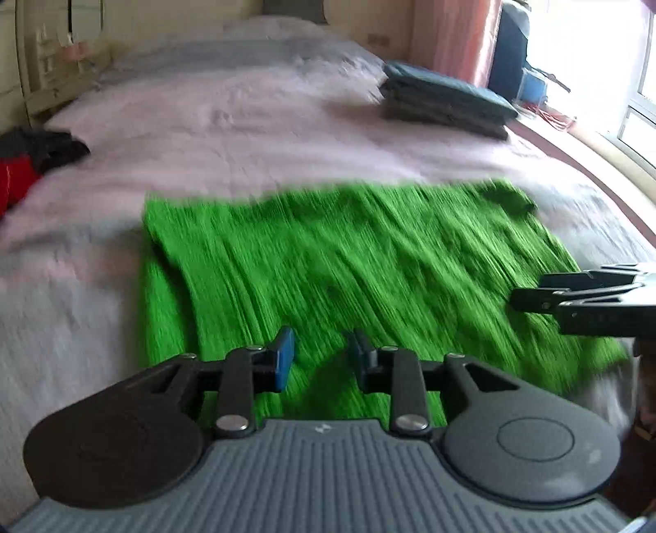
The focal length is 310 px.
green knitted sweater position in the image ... (349,262)
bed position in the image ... (245,122)
